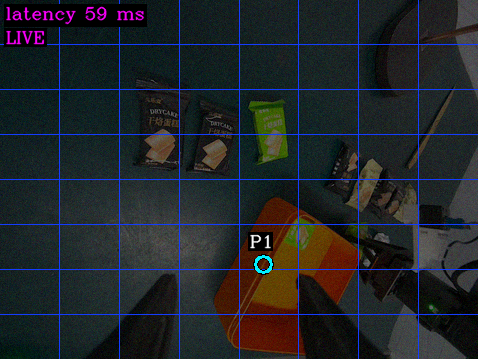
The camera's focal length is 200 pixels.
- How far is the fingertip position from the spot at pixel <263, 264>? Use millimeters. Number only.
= 165
